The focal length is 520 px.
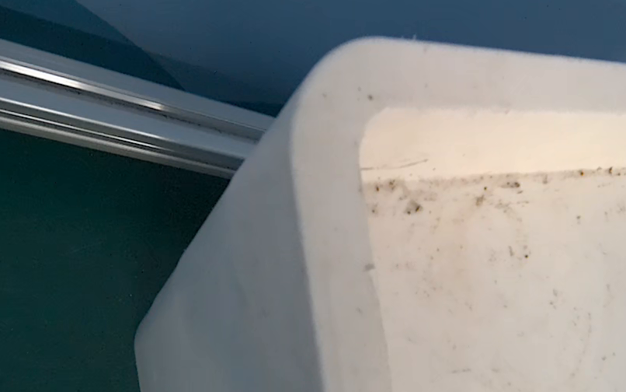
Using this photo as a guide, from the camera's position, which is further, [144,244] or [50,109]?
[144,244]

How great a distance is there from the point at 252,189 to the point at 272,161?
0.013 m

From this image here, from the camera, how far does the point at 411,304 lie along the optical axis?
134mm

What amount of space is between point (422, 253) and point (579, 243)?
6.3 centimetres

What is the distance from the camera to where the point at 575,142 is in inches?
5.73

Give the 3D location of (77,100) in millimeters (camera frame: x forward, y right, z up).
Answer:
(286, -118, 44)

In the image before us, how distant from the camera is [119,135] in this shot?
0.295m

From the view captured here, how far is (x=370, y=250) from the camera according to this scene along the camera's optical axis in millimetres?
97

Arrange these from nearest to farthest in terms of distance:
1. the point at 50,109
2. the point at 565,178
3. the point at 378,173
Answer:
the point at 378,173 → the point at 565,178 → the point at 50,109

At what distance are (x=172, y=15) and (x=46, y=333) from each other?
18.3 cm

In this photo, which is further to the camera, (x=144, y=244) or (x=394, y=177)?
(x=144, y=244)

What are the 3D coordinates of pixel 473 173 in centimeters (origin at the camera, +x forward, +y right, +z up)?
(15.2, 4.8, 0.6)

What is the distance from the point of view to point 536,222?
158mm

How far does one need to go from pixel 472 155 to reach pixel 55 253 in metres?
0.277

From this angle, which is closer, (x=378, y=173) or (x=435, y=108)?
(x=435, y=108)

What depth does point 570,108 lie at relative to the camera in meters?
0.127

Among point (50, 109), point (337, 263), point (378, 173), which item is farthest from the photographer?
point (50, 109)

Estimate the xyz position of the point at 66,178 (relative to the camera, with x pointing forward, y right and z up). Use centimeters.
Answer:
(34.5, -15.0, 0.8)

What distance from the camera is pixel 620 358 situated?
0.157 meters

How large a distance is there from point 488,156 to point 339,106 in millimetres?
59

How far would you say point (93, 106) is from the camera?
28.8cm

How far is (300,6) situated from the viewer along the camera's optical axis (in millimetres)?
286

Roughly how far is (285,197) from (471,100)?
0.047 m
